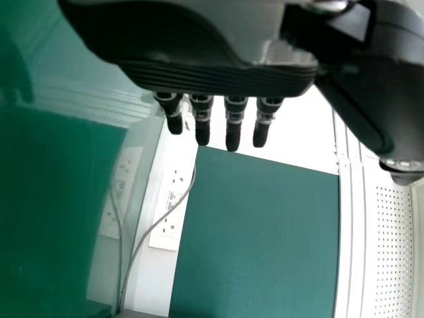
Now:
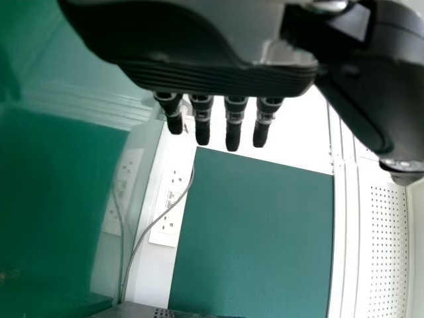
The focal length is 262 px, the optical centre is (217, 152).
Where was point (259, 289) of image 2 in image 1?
[263, 294]
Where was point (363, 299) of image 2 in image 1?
[369, 301]
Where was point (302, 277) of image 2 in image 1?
[307, 280]
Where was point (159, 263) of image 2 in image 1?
[159, 267]
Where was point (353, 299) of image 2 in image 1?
[359, 302]
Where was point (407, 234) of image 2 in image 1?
[412, 235]
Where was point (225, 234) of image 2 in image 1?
[228, 236]
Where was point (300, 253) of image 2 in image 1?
[305, 255]
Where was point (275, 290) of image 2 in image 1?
[280, 294]
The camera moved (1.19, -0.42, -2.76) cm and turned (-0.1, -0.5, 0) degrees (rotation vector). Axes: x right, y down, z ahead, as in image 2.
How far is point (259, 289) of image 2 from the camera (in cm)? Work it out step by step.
Same point in image 1: (263, 294)
Lens distortion: too large to triangulate
Depth ~ 57.5 cm
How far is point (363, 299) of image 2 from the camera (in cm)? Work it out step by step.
Same point in image 1: (369, 301)
Lens distortion: too large to triangulate
Depth ~ 60.9 cm
